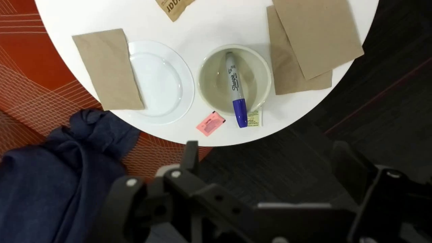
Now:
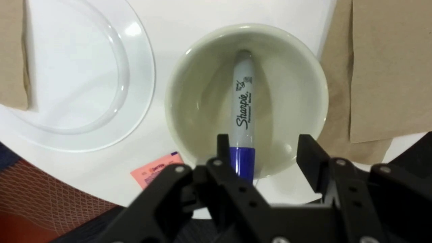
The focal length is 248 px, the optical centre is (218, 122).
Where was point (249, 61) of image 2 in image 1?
[231, 57]
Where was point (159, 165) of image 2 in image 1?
[208, 120]
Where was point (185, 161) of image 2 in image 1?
[219, 114]
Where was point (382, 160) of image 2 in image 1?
[331, 84]
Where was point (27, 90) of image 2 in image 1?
[141, 100]
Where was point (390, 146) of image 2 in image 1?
[332, 74]
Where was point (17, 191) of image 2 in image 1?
[141, 161]
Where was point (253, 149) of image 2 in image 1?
[243, 99]
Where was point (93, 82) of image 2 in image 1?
[166, 88]
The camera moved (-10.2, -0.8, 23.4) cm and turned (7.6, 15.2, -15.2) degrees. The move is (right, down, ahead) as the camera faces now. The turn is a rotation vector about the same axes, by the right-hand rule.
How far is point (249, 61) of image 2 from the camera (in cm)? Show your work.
Same point in image 1: (231, 57)
Lens distortion: small
Corrected for the turn = (231, 57) rotated by (-7.6, -15.2, 15.2) degrees = (178, 87)
Disparity in x = 178 - 249 = -71 px
Pixels from centre = 178 - 218 = -40 px
Depth = (focal length * move right - pixels from centre * move ahead) / disparity = (248 * (-10.2) - (-40) * 23.4) / (-71) = (-2529.6 - (-936)) / (-71) = -1593.6 / (-71) = 22.4 cm
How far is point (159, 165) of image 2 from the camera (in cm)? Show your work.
Same point in image 1: (208, 120)
Lens distortion: small
Corrected for the turn = (208, 120) rotated by (-7.6, -15.2, 15.2) degrees = (137, 142)
Disparity in y = 142 - 165 = -23 px
Pixels from centre = 142 - 122 = 20 px
Depth = (focal length * move down - pixels from centre * move ahead) / disparity = (248 * (-0.8) - 20 * 23.4) / (-23) = (-198.4 - 468) / (-23) = -666.4 / (-23) = 29.0 cm
